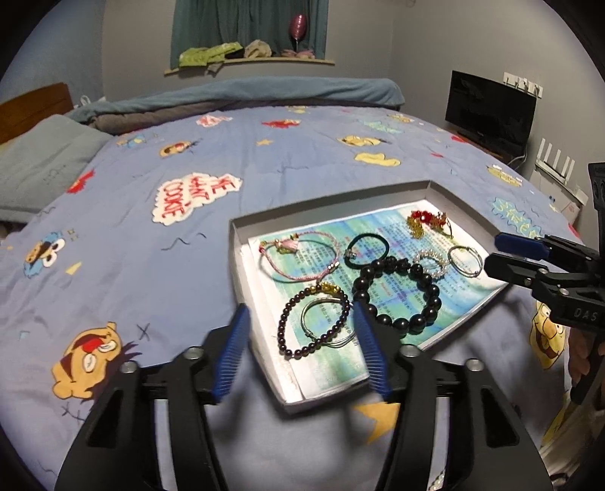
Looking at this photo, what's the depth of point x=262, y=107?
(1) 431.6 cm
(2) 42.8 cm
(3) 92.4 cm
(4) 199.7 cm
3
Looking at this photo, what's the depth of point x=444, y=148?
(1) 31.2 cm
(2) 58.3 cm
2
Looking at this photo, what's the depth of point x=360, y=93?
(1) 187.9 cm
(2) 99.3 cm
2
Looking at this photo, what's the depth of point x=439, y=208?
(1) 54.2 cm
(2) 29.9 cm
2
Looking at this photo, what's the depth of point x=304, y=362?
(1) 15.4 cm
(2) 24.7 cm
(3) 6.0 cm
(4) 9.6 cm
1
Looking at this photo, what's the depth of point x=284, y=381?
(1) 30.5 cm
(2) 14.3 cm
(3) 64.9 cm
2
